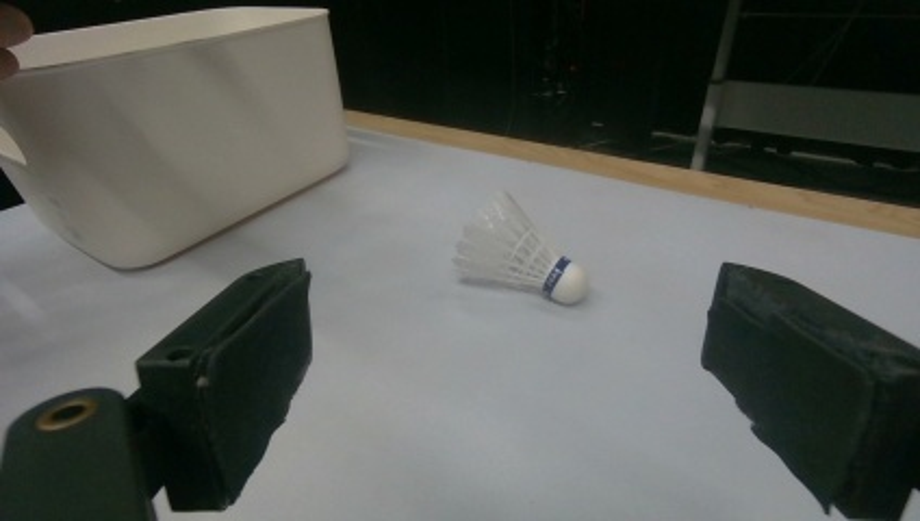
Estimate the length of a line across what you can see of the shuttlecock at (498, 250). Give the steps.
Physical size ≈ 7.1 cm
Edge pixels: (470, 222), (549, 300)
Apparent size = √((549 - 470)² + (300 - 222)²) = 111 px
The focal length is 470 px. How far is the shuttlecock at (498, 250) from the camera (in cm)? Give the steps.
Depth = focal length × physical size / apparent size = 470 × 7.1 / 111 = 30.1 cm
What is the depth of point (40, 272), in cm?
36.4
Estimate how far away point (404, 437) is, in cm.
22.5
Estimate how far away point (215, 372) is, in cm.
6.3
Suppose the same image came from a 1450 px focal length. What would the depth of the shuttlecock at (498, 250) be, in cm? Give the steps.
Depth = focal length × physical size / apparent size = 1450 × 7.1 / 111 = 92.7 cm
